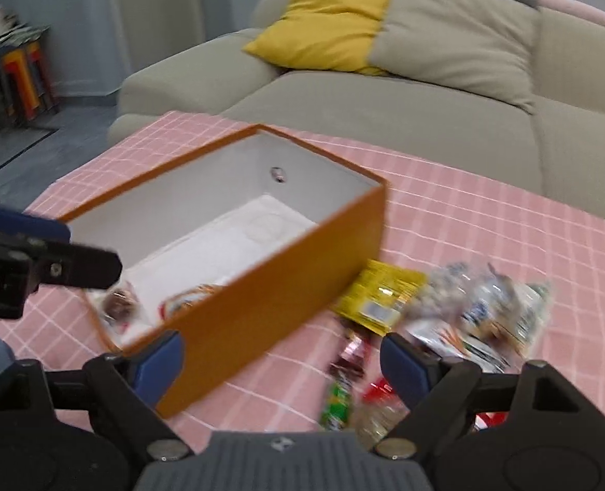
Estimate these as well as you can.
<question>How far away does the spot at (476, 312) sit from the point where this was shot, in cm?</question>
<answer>34.7 cm.</answer>
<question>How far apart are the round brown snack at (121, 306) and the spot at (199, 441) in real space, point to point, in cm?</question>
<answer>16.7 cm.</answer>
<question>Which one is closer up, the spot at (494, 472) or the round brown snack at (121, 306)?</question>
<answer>The spot at (494, 472).</answer>
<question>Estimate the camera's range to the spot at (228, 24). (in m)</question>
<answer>2.493 m.</answer>
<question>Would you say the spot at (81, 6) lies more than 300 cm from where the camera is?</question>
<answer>No.</answer>
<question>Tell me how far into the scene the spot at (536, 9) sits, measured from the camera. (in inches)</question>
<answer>33.3 in.</answer>
